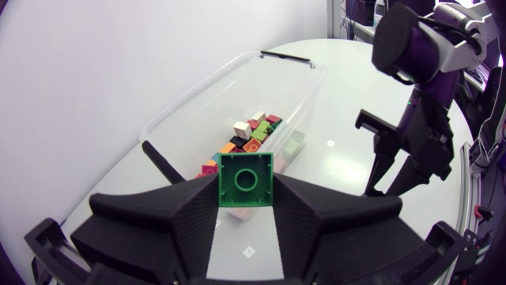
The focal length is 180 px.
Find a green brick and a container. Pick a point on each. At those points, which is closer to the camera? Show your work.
Green brick: at (247, 181), depth ≈ 10.1 cm
Container: at (198, 94), depth ≈ 29.6 cm
Compare the depths: 10.1 < 29.6
Closer: green brick
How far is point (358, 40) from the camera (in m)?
1.080
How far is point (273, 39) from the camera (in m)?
0.806
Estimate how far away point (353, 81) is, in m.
0.507
